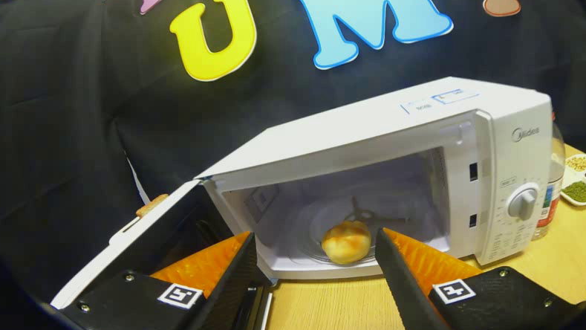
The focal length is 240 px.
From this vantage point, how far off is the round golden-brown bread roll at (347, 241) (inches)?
11.1 inches
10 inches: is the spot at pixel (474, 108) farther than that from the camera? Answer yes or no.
no
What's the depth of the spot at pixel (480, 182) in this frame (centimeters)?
17.7 centimeters
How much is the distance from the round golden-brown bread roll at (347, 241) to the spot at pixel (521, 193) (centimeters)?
20.7 centimeters
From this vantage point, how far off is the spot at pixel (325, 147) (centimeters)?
19.0 centimeters
